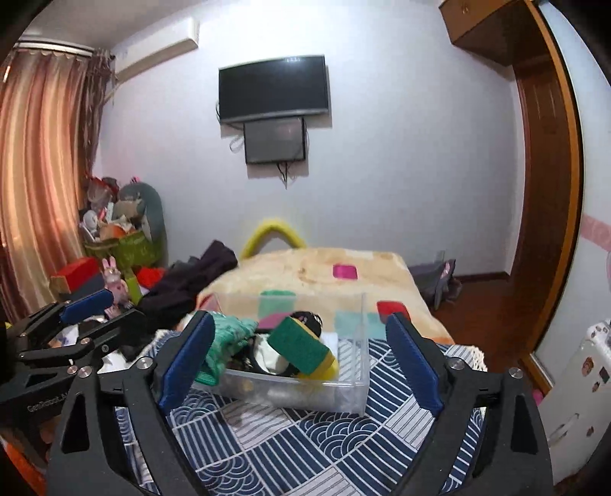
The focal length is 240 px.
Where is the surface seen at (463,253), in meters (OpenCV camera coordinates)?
(1.328, 0.002, 1.588)

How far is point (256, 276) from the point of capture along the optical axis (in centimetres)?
72.1

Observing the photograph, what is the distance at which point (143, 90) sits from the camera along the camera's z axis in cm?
128.3

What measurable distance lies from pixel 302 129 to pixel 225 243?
3.229 feet

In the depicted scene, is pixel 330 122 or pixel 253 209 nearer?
pixel 330 122

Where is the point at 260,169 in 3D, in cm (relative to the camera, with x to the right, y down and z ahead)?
(-26.0, -56.4, 150.1)

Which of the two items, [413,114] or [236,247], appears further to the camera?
[236,247]

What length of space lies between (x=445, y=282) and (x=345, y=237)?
773 millimetres

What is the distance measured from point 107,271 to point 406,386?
1237 mm

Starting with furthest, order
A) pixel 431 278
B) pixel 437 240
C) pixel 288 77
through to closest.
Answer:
pixel 437 240, pixel 431 278, pixel 288 77

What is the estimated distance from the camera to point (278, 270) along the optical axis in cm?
77.9

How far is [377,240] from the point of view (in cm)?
161.4

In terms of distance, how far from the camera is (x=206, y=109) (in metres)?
1.359

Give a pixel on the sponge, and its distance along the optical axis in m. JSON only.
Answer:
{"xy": [303, 349], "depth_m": 0.210}

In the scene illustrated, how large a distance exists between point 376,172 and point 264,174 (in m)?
0.747

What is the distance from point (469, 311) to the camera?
1.337m

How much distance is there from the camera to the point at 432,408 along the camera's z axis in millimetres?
60

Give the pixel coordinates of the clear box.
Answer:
(343, 397)

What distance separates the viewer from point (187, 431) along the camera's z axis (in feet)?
0.705
